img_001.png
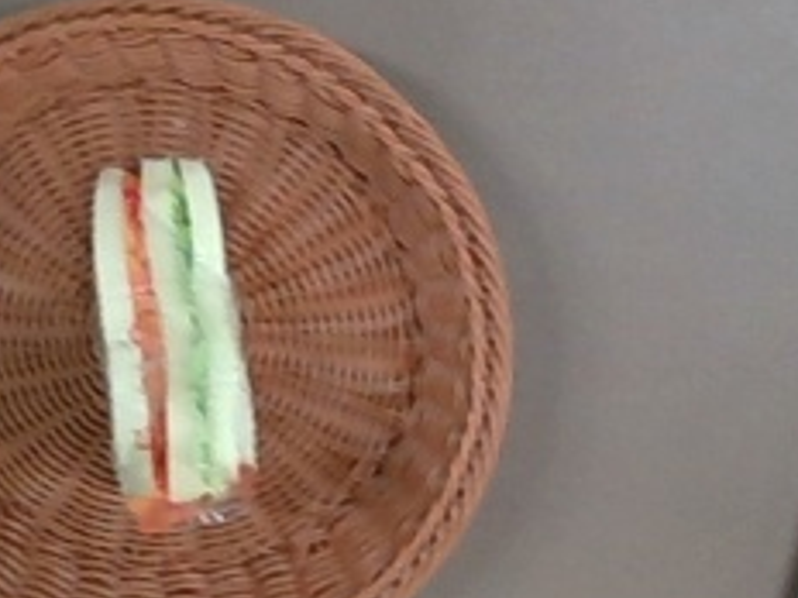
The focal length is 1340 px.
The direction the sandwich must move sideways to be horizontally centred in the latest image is right.
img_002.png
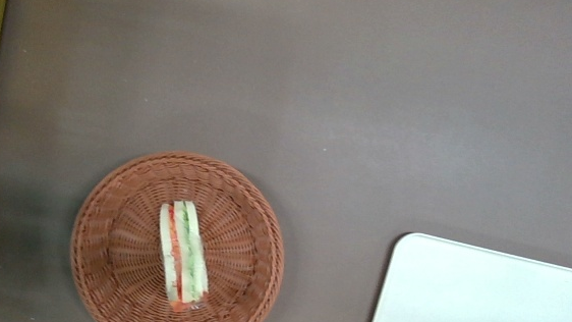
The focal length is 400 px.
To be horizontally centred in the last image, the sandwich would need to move right.
